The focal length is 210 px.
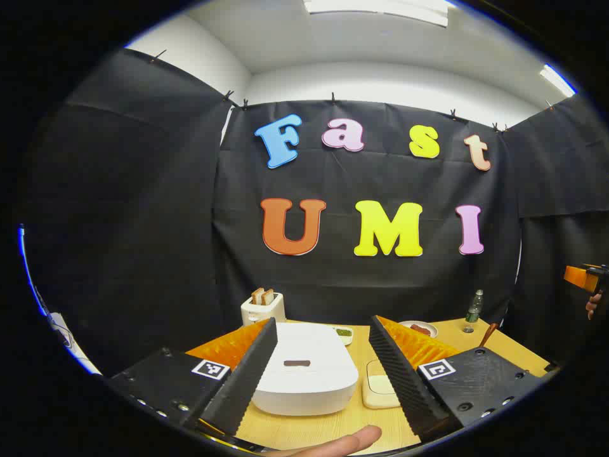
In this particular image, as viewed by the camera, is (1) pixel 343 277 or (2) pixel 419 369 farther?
(1) pixel 343 277

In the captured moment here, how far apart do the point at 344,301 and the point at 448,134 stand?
123.8 cm

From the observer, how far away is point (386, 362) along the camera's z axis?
89 mm

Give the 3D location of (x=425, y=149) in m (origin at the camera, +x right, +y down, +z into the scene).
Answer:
(0.643, -0.503, 0.883)

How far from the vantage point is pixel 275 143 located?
99.3cm

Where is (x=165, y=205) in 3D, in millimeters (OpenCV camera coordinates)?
(-605, -111, 720)

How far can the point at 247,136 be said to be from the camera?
3.314 feet

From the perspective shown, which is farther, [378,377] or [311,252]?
[311,252]

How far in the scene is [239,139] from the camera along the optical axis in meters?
1.004

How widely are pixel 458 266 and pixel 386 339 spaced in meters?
1.030

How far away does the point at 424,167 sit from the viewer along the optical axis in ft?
2.904

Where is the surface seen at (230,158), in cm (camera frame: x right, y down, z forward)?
(-41.2, -42.5, 99.3)

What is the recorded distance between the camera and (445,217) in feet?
2.789

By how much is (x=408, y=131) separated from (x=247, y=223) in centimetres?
103.8

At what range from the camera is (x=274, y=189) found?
988 millimetres

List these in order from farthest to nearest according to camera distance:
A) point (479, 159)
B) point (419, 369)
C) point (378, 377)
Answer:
point (479, 159) > point (378, 377) > point (419, 369)

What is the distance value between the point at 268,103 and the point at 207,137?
0.450m

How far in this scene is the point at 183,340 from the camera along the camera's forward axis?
706 mm

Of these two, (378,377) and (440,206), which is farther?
(440,206)

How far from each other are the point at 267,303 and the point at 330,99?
1.253 m

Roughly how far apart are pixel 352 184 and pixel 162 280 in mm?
1018

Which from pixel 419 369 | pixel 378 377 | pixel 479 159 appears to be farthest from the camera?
pixel 479 159

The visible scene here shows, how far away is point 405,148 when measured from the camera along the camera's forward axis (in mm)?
905
